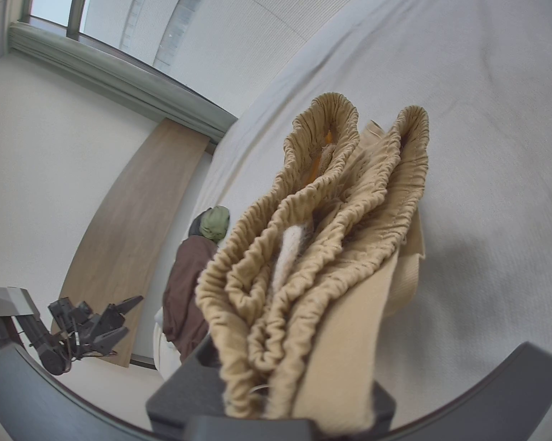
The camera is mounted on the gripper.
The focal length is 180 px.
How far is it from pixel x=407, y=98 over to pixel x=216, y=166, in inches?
Approx. 36.9 in.

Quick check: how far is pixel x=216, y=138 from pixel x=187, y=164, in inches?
Approx. 13.1 in.

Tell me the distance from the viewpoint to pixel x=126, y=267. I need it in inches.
Approx. 28.5 in.

